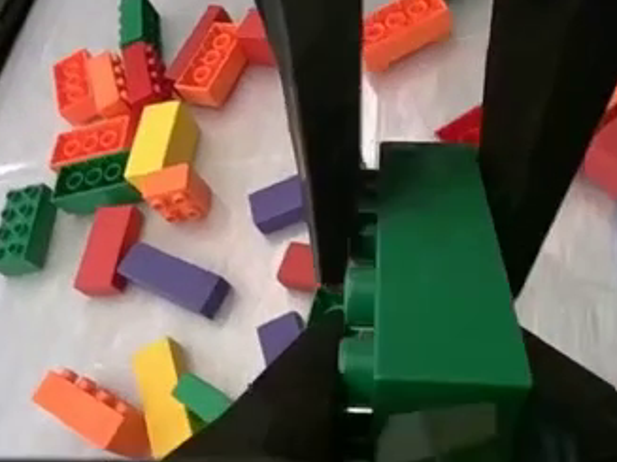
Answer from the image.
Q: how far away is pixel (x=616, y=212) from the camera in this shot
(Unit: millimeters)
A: The camera sees pixel (x=616, y=212) at a depth of 312 millimeters.
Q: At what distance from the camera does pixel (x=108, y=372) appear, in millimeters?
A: Pixel (x=108, y=372) sits 379 millimeters from the camera.
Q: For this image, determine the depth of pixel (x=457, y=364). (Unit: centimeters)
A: The z-distance from the camera to pixel (x=457, y=364) is 7.3 centimeters.
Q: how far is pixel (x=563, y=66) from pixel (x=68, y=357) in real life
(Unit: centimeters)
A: The straight-line distance between pixel (x=68, y=357) and pixel (x=563, y=66) is 37.2 centimeters.
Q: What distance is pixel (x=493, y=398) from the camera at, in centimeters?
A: The range from the camera to pixel (x=493, y=398) is 7.2 centimeters.
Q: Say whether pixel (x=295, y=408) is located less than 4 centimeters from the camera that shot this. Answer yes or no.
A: no
